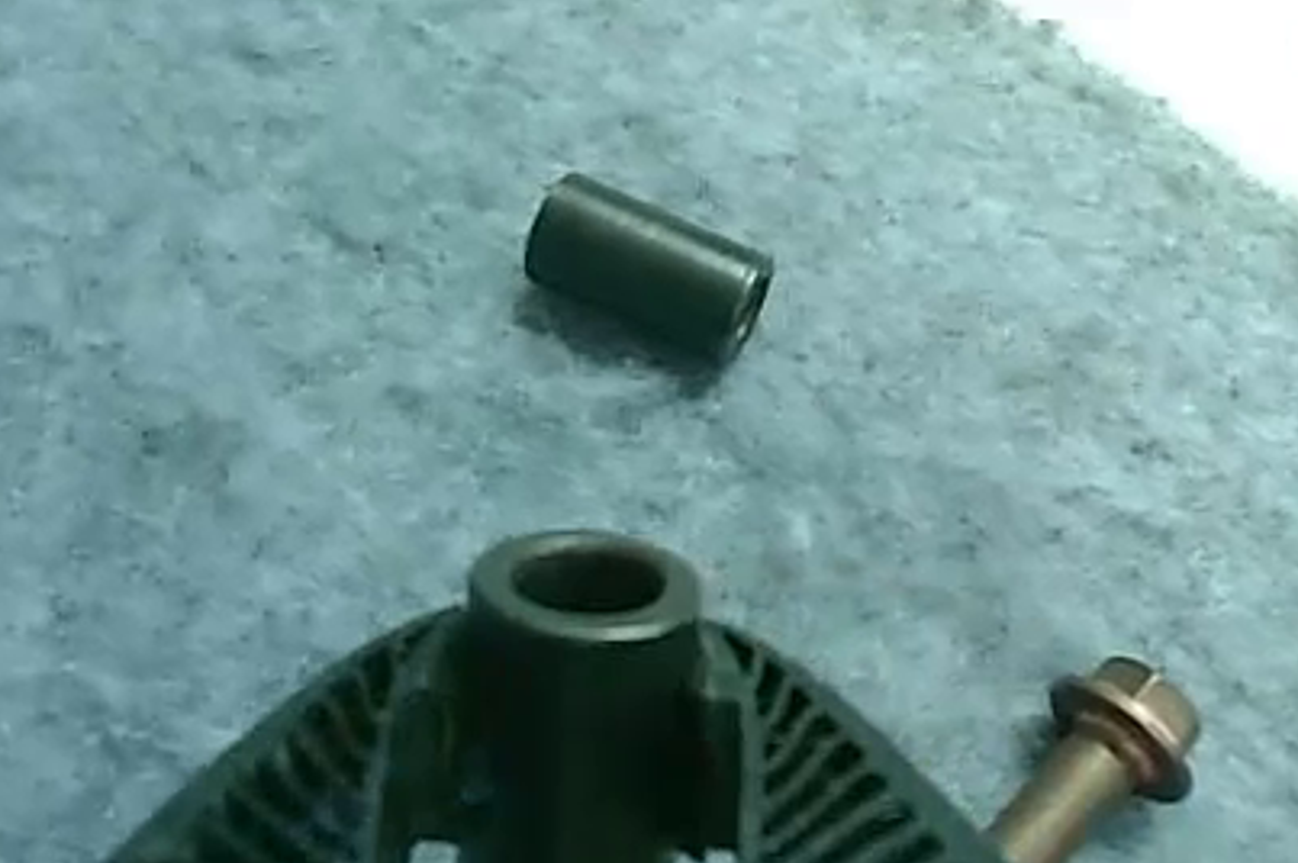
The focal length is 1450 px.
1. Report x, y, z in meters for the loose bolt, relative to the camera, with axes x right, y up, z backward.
(0.056, -0.048, -0.185)
